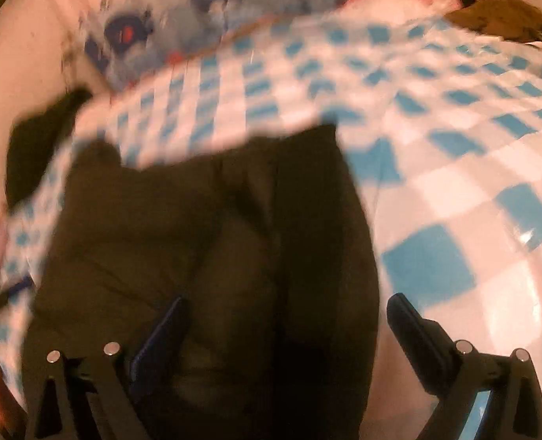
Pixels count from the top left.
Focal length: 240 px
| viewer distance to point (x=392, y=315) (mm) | 91 |
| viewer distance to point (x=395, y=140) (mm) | 223 |
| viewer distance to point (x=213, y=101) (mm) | 442 |
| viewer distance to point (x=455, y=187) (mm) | 166 |
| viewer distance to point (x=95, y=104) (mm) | 700 |
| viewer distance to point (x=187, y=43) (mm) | 758 |
